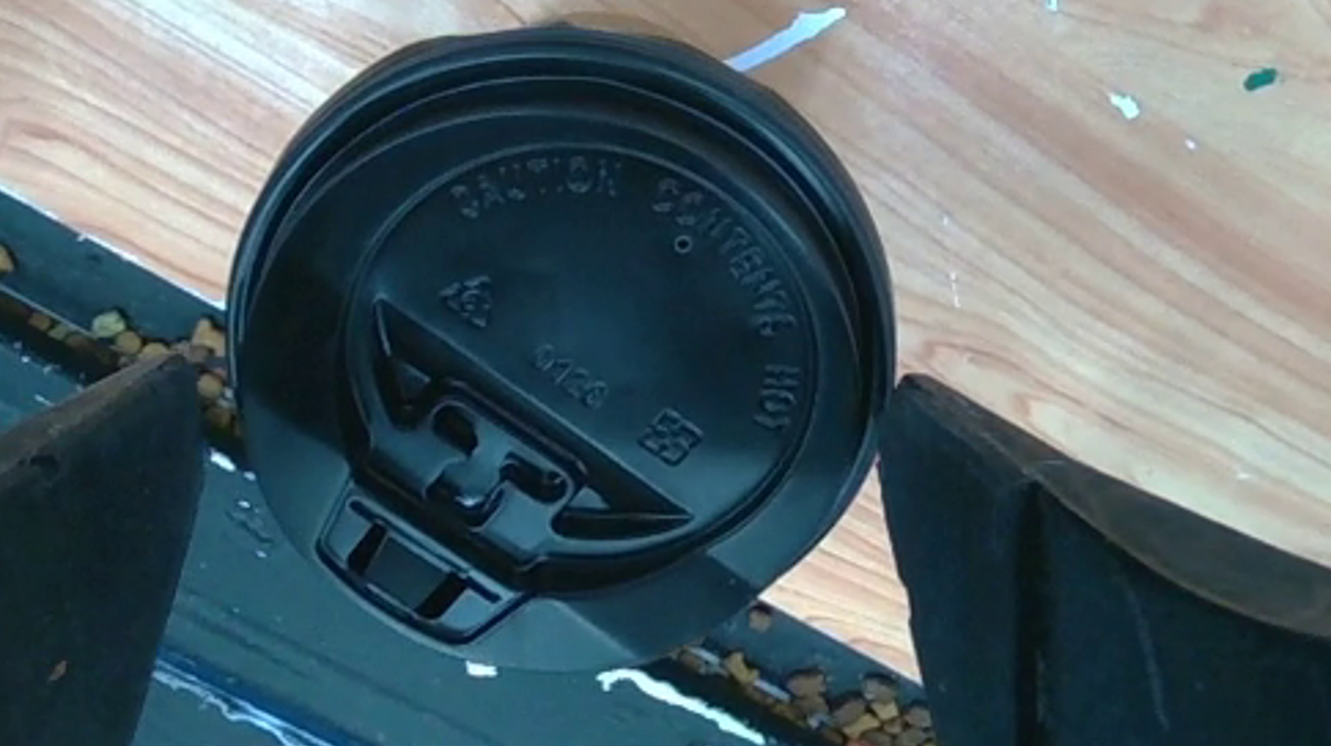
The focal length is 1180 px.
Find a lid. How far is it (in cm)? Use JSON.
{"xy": [566, 305], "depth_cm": 14.4}
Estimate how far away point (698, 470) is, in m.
0.151
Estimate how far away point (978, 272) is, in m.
0.244
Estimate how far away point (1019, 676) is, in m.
0.097
